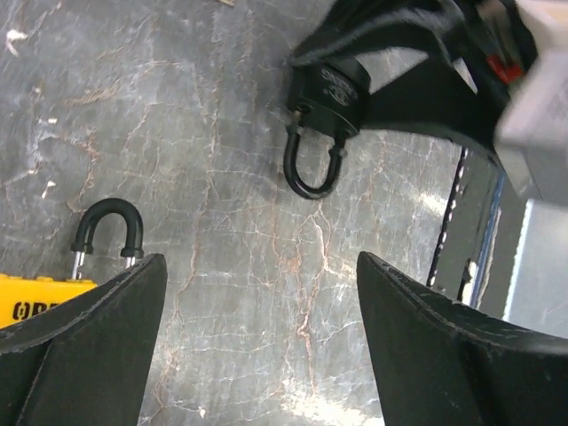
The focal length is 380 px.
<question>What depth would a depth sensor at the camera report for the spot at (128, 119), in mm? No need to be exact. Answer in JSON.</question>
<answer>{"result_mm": 204}</answer>
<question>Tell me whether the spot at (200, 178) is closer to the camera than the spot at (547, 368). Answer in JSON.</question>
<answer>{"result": false}</answer>
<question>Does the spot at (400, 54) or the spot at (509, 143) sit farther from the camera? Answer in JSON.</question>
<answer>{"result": "spot at (400, 54)"}</answer>
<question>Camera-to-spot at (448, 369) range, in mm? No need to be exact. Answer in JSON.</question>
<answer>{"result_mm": 76}</answer>
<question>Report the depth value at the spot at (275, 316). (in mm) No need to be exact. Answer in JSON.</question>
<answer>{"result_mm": 251}</answer>
